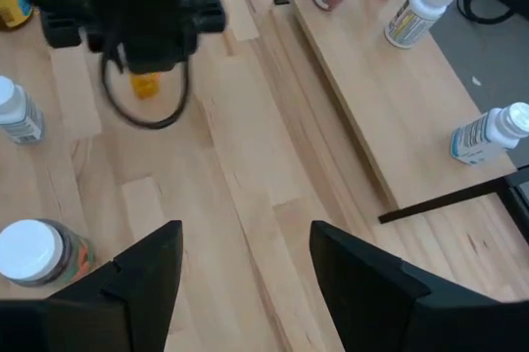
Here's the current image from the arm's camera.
L/R offset from the fingertips to the white-capped white bottle at (491, 136) - Right by 12.3 inches.
in-plane offset from the gripper's centerline to the white cap at (27, 249) - Left by 6.7 inches, then down by 3.7 inches.
the white-capped white bottle at (491, 136) distance from viewpoint - 14.8 inches.
the white cap at (27, 249) depth from viewpoint - 10.4 inches.
